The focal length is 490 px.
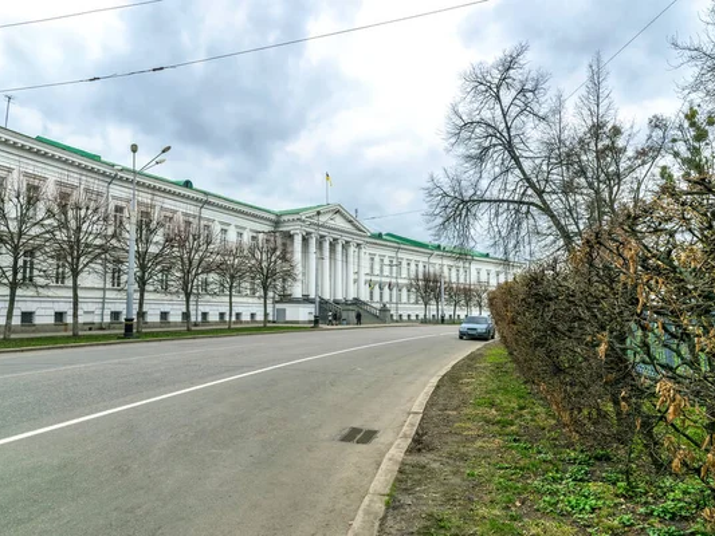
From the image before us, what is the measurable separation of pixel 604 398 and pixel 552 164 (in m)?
16.7

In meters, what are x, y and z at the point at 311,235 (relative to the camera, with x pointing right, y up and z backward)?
(-5.73, 4.11, -61.83)

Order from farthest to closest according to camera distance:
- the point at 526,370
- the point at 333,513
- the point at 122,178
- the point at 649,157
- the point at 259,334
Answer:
the point at 122,178
the point at 259,334
the point at 649,157
the point at 526,370
the point at 333,513

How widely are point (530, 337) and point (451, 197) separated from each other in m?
14.2

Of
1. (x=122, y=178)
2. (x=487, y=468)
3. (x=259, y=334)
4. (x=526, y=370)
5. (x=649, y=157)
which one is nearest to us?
(x=487, y=468)

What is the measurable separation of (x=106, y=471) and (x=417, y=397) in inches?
248

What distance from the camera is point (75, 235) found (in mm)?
25113

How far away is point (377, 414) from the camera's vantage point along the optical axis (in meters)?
8.35

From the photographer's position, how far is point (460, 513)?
3979 millimetres

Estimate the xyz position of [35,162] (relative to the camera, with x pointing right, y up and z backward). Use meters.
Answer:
(-21.08, 6.89, -31.95)

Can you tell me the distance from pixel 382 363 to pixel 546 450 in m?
10.2

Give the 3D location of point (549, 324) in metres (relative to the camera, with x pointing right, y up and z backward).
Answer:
(2.13, -0.63, -5.54)

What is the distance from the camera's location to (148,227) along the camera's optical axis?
103ft

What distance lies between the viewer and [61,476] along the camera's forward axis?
4.76m

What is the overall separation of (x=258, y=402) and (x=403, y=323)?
58.4 meters

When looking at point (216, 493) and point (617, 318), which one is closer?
point (617, 318)

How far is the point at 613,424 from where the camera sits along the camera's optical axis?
4841mm

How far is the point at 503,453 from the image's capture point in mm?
5696

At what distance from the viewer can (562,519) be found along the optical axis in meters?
3.83

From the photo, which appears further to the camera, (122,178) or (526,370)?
(122,178)

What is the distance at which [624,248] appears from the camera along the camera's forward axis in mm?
3413

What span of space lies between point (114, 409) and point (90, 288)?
31037 millimetres

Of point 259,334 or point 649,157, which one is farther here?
point 259,334
